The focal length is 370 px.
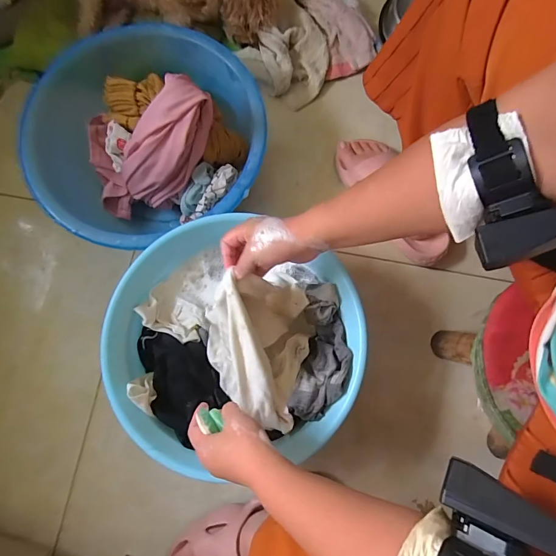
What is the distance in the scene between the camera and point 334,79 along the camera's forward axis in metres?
0.718

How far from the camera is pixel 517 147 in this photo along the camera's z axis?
0.259 meters

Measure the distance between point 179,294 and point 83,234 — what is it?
163 mm

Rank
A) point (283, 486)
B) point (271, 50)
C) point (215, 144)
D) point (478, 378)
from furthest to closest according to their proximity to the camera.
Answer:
point (271, 50), point (215, 144), point (478, 378), point (283, 486)

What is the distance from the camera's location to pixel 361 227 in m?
0.338

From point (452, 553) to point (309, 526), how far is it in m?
0.105

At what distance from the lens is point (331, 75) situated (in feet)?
2.340

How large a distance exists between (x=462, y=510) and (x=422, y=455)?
392mm

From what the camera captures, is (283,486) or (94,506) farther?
(94,506)

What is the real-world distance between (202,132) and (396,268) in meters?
0.380

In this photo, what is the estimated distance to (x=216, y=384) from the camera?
524 mm

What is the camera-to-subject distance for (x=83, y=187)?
61.1 cm

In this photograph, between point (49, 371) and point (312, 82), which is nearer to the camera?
point (49, 371)

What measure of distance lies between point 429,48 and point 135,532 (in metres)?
0.755

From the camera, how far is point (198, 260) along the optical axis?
0.556 m

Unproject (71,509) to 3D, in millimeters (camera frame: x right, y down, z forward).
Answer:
(-323, 362, 572)

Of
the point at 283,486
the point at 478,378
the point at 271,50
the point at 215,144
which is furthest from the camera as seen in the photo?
the point at 271,50

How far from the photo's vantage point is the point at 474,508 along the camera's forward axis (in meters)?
0.229

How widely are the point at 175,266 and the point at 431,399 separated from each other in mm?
463

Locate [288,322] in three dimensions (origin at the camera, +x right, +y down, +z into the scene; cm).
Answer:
(1.4, 6.3, 51.6)

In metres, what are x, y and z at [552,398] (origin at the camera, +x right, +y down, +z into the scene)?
(0.221, 0.097, 0.294)

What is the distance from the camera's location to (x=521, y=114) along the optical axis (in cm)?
24.8

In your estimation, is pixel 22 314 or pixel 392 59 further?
pixel 22 314
